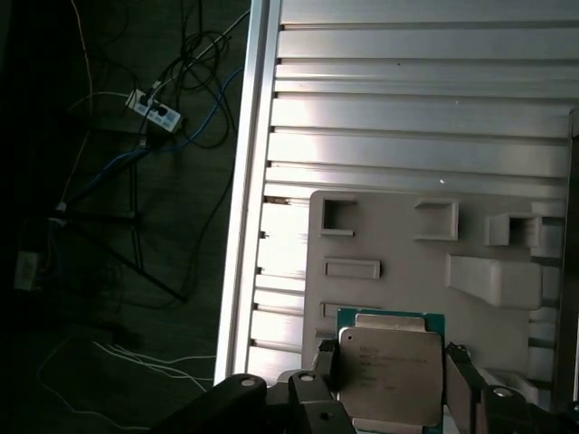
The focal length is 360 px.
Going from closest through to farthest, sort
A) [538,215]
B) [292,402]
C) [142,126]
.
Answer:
[292,402], [538,215], [142,126]

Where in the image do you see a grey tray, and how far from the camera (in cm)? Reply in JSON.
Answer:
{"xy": [384, 246], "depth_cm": 36.5}

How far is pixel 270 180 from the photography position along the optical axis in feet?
1.320

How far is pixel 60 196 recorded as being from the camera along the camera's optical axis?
137.7 centimetres

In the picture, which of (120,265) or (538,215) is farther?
(120,265)

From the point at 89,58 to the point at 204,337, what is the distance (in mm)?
1169

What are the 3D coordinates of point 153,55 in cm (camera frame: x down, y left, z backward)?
(-63.5, 50.7, -134.0)

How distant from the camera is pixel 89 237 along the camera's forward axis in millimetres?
1163

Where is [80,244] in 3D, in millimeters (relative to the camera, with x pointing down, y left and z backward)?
(79, 788, -1357)

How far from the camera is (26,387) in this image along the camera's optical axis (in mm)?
1376

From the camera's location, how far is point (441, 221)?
354 millimetres

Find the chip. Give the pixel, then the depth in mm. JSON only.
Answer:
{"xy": [395, 362], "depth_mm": 152}

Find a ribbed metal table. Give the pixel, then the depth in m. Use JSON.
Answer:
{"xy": [407, 90], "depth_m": 0.379}

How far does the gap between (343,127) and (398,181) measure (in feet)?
0.274

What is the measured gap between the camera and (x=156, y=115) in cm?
128.9

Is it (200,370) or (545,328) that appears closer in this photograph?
(545,328)

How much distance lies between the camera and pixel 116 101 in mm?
1356

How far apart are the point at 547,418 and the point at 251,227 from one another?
328mm

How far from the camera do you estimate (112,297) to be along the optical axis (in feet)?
4.329

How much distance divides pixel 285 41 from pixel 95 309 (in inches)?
50.55
